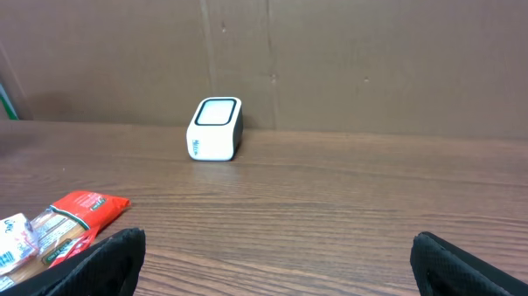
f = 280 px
1. Hey, is the package at 18,235 within 45 centimetres of your fingertips right now?
Yes
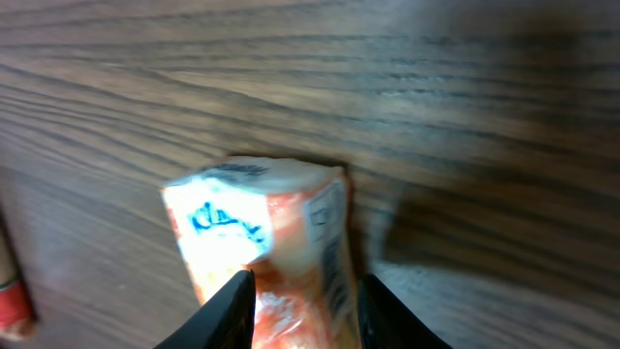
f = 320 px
2. Hey, is the snack packet at 257,208 within 1.4 centimetres of your fingertips right now?
No
